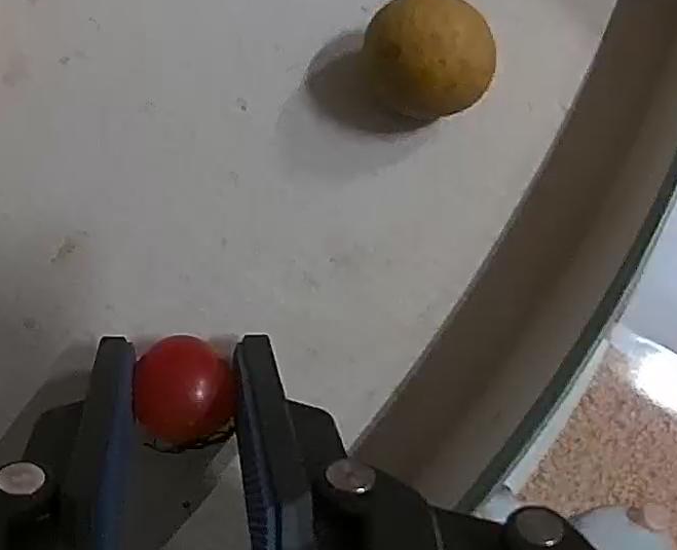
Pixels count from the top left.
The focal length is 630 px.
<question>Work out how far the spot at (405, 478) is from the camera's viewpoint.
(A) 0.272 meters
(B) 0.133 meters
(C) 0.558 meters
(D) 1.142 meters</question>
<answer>(B) 0.133 meters</answer>
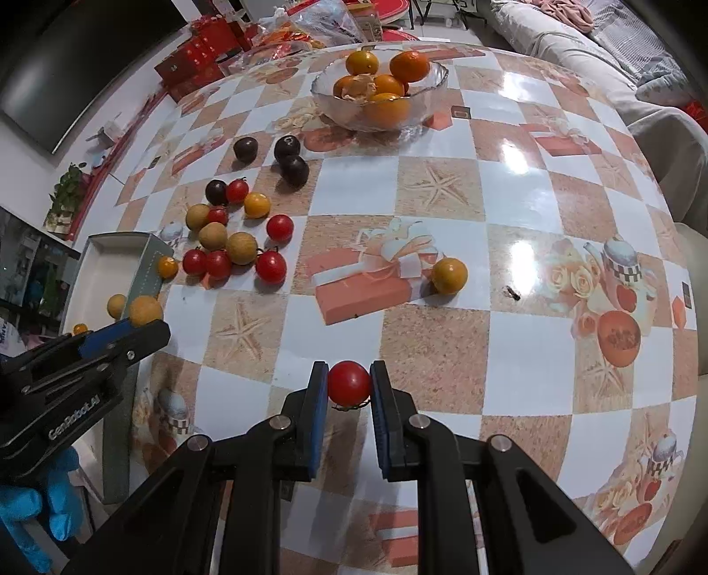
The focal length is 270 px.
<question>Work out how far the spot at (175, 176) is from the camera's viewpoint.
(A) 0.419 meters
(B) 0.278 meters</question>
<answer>(B) 0.278 meters</answer>
